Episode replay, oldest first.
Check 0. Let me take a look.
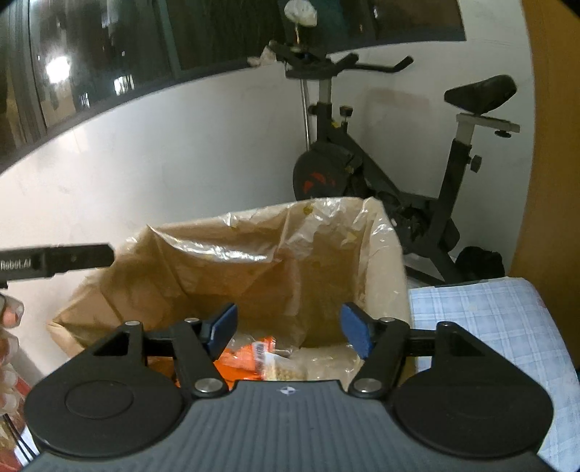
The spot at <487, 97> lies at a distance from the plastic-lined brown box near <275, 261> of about 67 centimetres.
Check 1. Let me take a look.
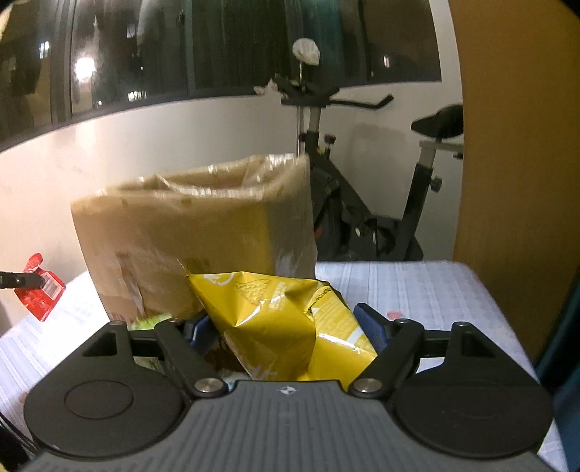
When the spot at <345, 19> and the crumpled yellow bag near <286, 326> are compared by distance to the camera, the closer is the crumpled yellow bag near <286, 326>.
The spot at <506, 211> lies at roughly 40 centimetres from the camera.
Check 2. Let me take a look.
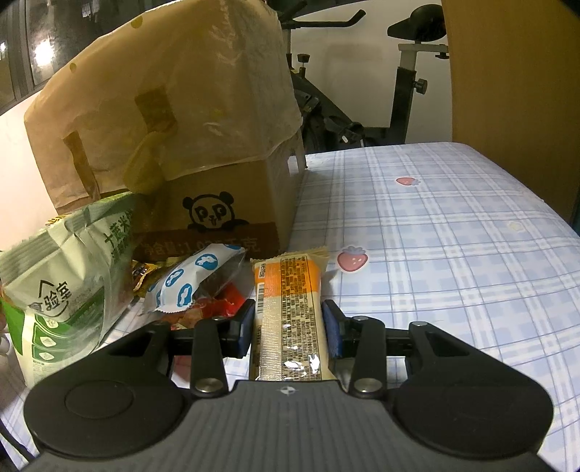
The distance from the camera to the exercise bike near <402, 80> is 72 centimetres.
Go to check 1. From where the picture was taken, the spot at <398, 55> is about 119 centimetres away.
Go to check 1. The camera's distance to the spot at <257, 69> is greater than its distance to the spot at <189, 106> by 39 centimetres.
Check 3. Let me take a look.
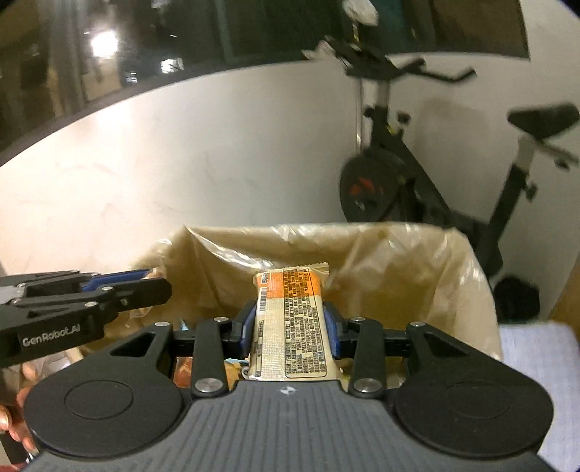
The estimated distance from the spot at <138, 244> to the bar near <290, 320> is 113 centimetres.
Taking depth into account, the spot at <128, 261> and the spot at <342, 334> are 120 centimetres apart.
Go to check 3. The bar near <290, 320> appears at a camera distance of 11 centimetres.
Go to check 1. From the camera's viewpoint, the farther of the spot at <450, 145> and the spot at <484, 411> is the spot at <450, 145>.
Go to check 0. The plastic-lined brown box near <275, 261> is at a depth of 30 centimetres.
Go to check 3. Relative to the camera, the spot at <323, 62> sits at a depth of 115 centimetres.
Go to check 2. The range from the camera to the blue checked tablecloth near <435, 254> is 19 centimetres.
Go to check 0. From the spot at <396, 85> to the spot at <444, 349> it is 128 centimetres.
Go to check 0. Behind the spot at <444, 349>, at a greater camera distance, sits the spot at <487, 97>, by 40 centimetres.
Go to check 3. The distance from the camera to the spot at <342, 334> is 9 centimetres.
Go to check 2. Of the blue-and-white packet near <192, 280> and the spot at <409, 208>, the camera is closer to the blue-and-white packet near <192, 280>.
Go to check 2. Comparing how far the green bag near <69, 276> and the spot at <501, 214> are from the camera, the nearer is the green bag near <69, 276>.
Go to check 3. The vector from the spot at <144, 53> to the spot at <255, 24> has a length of 60 centimetres.
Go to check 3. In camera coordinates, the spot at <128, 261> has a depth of 105 centimetres.
